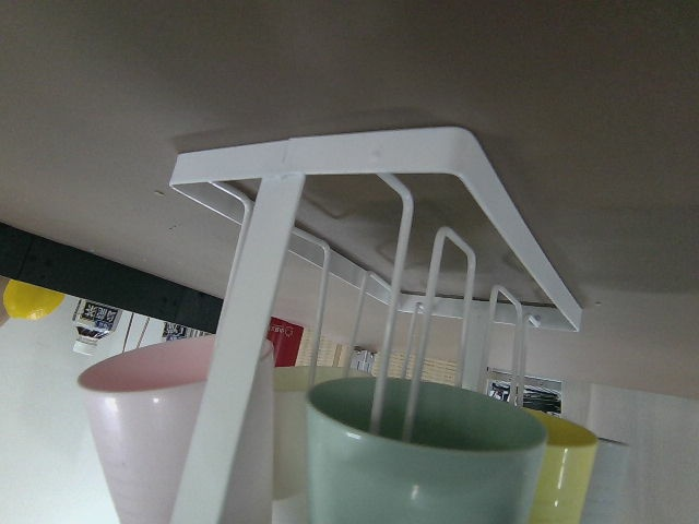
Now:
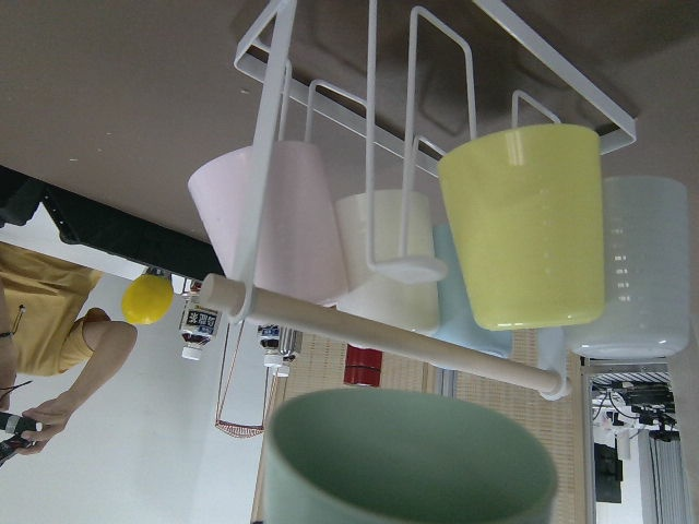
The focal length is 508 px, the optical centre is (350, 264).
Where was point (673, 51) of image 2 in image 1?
[652, 289]
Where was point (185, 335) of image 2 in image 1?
[79, 328]
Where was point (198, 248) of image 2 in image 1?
[97, 266]
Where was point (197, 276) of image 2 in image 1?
[92, 298]
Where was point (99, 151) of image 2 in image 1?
out of view
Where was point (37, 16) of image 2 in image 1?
out of view
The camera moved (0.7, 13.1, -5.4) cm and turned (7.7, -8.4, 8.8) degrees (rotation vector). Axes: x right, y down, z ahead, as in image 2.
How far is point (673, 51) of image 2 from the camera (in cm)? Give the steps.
Match in image 1: (652, 289)
Lens distortion: small
Corrected for the turn = (652, 289) rotated by (-7.7, 8.4, -8.8) degrees = (773, 306)
Disparity in y = 306 - 51 = 255 px
Pixels from centre = 306 - 264 = 42 px
Depth = (focal length × move down - pixels from centre × move ahead) / disparity = (508 × 13.1 - 42 × (-5.4)) / 255 = (6654.8 - (-226.8)) / 255 = 6881.6 / 255 = 27.0 cm
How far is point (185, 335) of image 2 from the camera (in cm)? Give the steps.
Match in image 1: (79, 328)
Lens distortion: small
Corrected for the turn = (79, 328) rotated by (-7.7, 8.4, -8.8) degrees = (179, 427)
Disparity in y = 427 - 335 = 92 px
Pixels from centre = 427 - 264 = 163 px
Depth = (focal length × move down - pixels from centre × move ahead) / disparity = (508 × 13.1 - 163 × (-5.4)) / 92 = (6654.8 - (-880.2)) / 92 = 7535 / 92 = 81.9 cm
